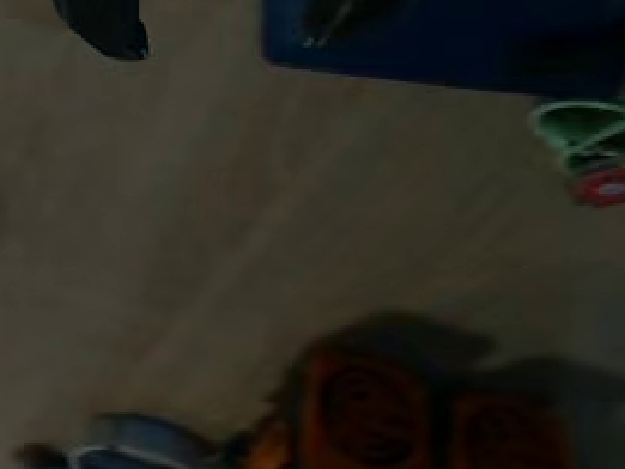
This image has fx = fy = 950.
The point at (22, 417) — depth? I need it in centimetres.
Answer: about 60.2 cm
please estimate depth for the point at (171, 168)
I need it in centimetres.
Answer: about 36.4 cm
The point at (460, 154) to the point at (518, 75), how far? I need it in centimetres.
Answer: about 5.2 cm
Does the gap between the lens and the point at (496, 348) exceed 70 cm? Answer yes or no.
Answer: no
